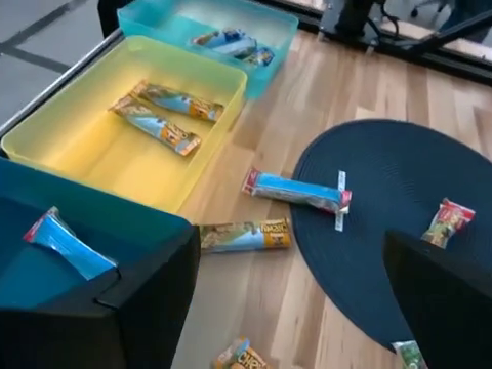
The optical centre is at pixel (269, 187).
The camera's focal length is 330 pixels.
Prompt: Tell me the x, y, z offset in centimeters from the gripper's fingertips to the wrapper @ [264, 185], along camera axes x right, y down, z forward.
Response: -1.5, -2.2, 30.9

